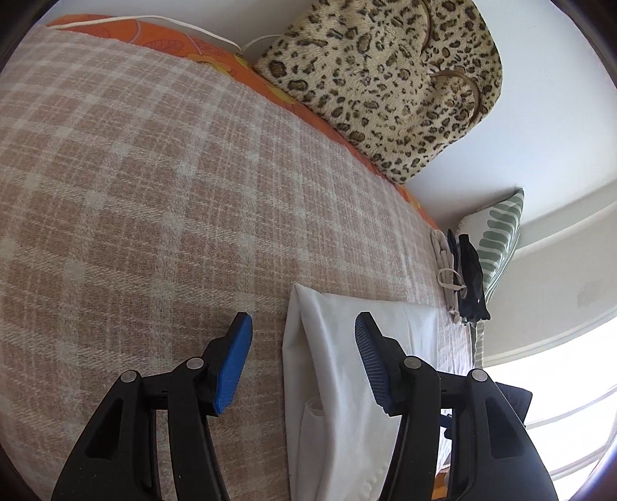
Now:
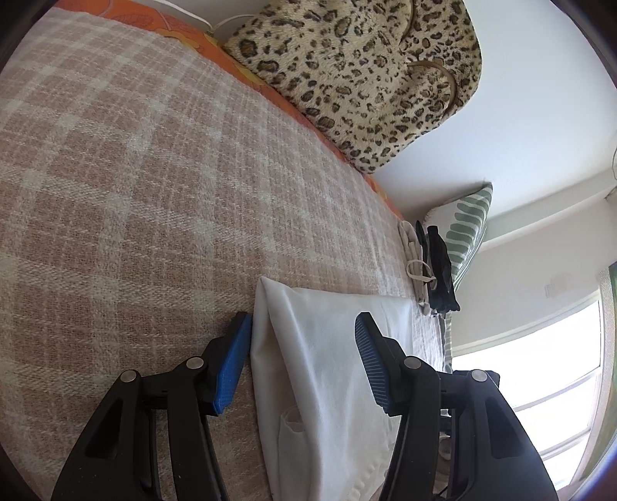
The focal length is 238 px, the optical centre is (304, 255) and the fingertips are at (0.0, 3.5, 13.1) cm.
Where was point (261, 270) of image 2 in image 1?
[295, 277]
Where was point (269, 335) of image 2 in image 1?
[300, 332]
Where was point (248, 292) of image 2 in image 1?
[283, 296]
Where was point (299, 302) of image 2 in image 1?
[327, 306]
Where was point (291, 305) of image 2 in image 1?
[319, 308]
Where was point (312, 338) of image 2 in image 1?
[336, 337]
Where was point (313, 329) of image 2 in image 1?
[337, 329]
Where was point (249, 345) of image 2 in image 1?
[280, 341]
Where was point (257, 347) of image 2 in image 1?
[288, 342]
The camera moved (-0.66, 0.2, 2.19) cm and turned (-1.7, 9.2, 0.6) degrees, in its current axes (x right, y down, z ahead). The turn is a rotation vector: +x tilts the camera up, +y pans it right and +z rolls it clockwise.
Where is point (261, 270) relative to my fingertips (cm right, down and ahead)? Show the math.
Match in image 1: (295, 277)
Lens distortion: small
Without the rotation = (295, 277) rotated by (1.7, -9.2, -0.6) degrees = (256, 271)
Disparity in x = 256 - 261 = -5 px, too small to triangulate
Depth ≈ 14.4 cm
Right of the camera = (x - centre x) · depth / focal length = (261 - 304) · 14.4 / 238 = -2.6 cm
Down from the camera = (y - centre y) · depth / focal length = (270 - 255) · 14.4 / 238 = 0.9 cm
From the fingertips = (right, down, depth) - fingertips = (-2.6, 0.9, 14.4) - (0.0, 3.5, 13.1) = (-2.6, -2.6, 1.3) cm
Is that point where the fingertips would close? no
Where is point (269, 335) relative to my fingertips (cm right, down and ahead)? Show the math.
Match in image 1: (300, 332)
Lens distortion: small
Without the rotation = (300, 332) rotated by (1.7, -9.2, -0.6) degrees = (262, 326)
Disparity in y = 326 - 335 = -9 px, too small to triangulate
Depth ≈ 11.7 cm
Right of the camera ≈ -1.8 cm
Down from the camera ≈ 4.1 cm
From the fingertips = (right, down, depth) - fingertips = (-1.8, 4.1, 11.7) - (0.0, 3.5, 13.1) = (-1.8, 0.6, -1.4) cm
Is that point where the fingertips would close? yes
